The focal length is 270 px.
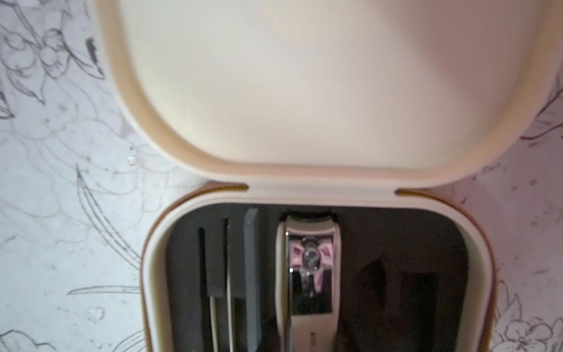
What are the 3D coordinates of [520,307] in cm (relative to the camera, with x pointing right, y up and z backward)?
(9.4, -4.8, -9.6)

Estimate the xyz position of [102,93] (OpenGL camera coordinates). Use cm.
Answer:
(-5.7, 2.5, -9.4)

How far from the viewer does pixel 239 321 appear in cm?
9.6

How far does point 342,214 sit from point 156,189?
0.214 ft

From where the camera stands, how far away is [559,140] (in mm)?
82

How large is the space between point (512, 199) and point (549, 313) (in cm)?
5.0

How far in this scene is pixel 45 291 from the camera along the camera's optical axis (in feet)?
0.368

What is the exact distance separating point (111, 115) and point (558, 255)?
0.166 meters

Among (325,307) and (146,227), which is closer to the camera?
(325,307)

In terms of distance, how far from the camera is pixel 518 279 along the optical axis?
0.307 ft

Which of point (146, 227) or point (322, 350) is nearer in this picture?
point (322, 350)

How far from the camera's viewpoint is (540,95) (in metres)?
0.078

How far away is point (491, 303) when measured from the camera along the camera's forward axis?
89mm

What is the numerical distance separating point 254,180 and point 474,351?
0.323 ft

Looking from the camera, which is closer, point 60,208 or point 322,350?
point 322,350

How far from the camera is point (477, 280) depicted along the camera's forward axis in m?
0.087

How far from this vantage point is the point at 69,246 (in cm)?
10.7
